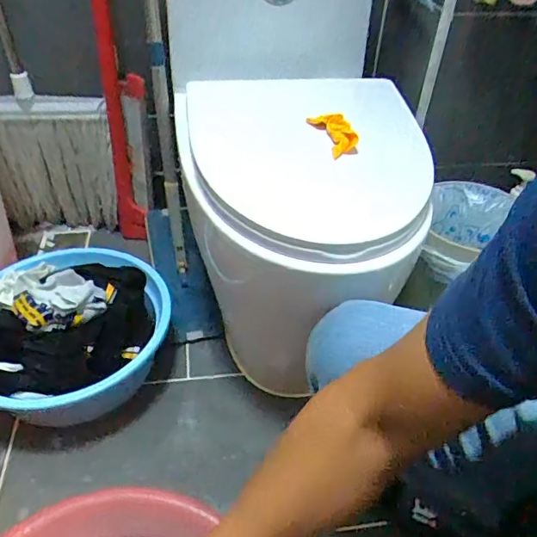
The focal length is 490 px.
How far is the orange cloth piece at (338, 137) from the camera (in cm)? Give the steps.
Edge pixels: (322, 115), (351, 154)
True span: about 7.2 cm
Span in pixels = sqrt((351 - 322)^2 + (154 - 115)^2) = 49 px
Distance from the camera = focal length * true span / span in pixels = 490 * 7.2 / 49 = 72.0 cm
